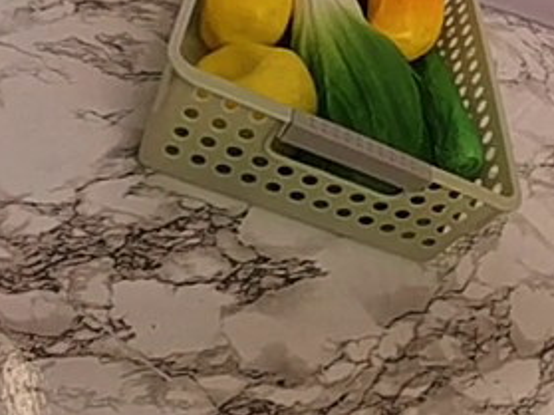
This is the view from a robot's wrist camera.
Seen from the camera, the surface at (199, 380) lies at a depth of 30.9cm.
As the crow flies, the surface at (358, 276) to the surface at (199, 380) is 12.3cm.
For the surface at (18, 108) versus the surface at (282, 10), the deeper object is the surface at (282, 10).
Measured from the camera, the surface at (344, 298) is 37.5cm away.
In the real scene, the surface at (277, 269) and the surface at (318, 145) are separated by 8.1cm, point to point.
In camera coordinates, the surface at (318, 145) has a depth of 32.0cm.
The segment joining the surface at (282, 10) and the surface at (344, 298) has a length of 18.5cm.
